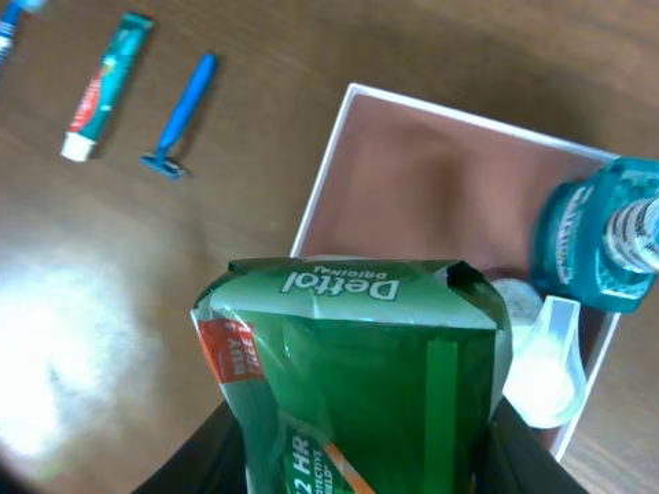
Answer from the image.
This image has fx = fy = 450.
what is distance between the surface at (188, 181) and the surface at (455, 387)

~380 millimetres

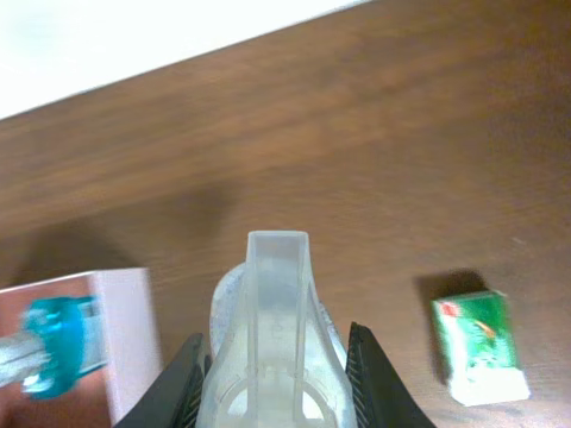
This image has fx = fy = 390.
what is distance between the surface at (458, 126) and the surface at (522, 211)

~97 millimetres

